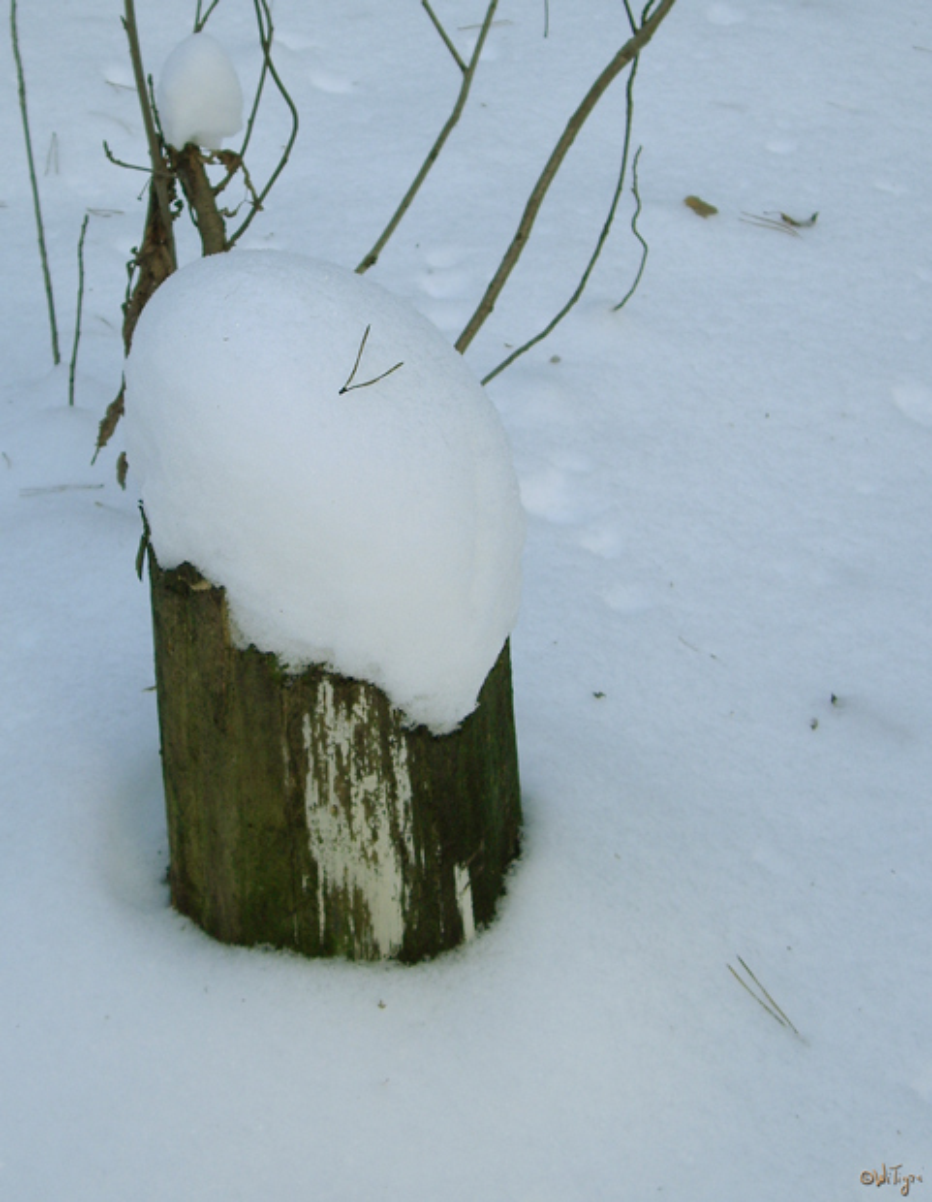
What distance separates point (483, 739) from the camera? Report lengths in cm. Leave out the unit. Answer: 104.0
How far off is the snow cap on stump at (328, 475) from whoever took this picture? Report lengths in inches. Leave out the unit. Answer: 36.6
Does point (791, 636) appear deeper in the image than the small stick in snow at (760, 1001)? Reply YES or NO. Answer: YES
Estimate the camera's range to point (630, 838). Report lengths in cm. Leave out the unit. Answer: 113.9
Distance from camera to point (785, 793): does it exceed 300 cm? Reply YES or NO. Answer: NO
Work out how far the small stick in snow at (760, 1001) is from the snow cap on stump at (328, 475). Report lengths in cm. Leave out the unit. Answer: 40.9
